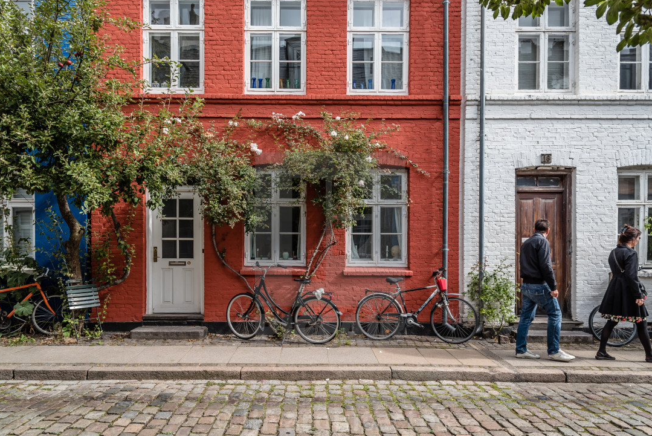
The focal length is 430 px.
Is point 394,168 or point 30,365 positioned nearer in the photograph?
point 30,365

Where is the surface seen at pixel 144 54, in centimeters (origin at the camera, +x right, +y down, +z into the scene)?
(-337, -303, 794)

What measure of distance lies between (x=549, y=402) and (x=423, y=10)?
6.65 metres

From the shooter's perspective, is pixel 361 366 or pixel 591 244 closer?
pixel 361 366

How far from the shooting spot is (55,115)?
6.06 metres

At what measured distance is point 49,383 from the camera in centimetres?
538

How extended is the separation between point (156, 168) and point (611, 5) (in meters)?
5.73

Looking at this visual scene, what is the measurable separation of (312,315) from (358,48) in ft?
16.3

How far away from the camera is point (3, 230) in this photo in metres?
7.77

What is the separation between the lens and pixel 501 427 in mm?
4019

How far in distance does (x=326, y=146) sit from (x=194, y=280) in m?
3.47

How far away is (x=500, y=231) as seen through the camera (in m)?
7.67

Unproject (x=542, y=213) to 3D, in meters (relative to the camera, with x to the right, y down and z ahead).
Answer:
(4.03, -0.09, 7.87)

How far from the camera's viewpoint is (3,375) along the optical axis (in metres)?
5.52

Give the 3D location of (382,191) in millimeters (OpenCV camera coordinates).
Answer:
(1049, -485, 7930)

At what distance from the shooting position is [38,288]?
283 inches

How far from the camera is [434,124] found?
7774mm

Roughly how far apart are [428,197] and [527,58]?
327 cm

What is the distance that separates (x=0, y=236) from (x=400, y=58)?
802 cm

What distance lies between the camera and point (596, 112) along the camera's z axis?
764 cm

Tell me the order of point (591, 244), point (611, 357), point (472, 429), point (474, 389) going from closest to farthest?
point (472, 429)
point (474, 389)
point (611, 357)
point (591, 244)

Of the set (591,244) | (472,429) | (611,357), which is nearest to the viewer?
(472,429)

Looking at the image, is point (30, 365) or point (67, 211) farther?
point (67, 211)
